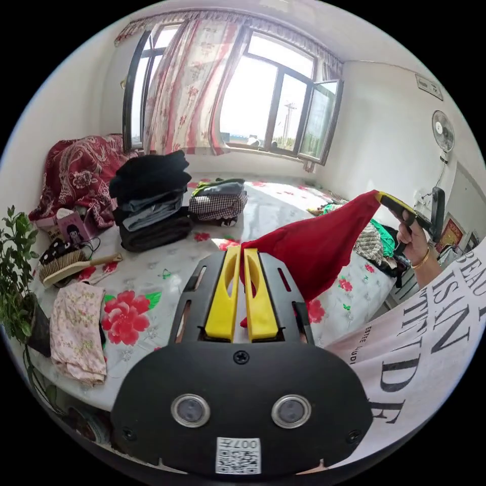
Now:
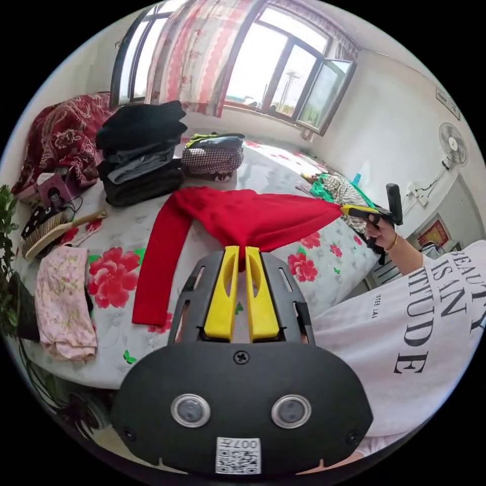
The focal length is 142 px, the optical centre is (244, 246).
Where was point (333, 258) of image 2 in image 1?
[343, 293]
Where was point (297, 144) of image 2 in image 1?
[301, 177]
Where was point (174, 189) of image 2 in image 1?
[183, 236]
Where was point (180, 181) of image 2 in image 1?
[188, 228]
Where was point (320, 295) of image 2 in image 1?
[327, 337]
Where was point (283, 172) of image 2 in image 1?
[289, 210]
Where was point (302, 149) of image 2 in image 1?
[307, 181]
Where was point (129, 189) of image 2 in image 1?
[142, 236]
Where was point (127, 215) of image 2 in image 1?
[140, 261]
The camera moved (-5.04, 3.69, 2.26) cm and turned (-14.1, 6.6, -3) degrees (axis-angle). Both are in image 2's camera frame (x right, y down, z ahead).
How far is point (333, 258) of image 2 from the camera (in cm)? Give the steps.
In image 1: (343, 293)
Lens distortion: too large to triangulate
Estimated depth ≈ 59.1 cm
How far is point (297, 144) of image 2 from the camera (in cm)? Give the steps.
In image 1: (301, 177)
Lens distortion: too large to triangulate
Estimated depth ≈ 194.3 cm
